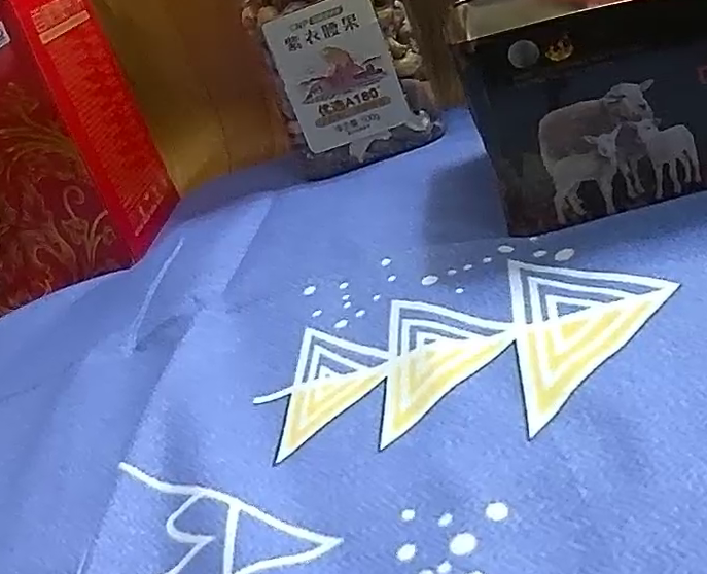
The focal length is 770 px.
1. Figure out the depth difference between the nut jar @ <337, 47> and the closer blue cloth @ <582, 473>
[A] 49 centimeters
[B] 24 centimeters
[B]
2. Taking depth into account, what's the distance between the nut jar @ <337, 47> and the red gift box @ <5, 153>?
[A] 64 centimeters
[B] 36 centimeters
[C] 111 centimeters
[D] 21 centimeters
[D]
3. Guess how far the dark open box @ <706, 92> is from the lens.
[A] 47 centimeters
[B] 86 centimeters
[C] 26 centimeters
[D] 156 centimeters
[C]
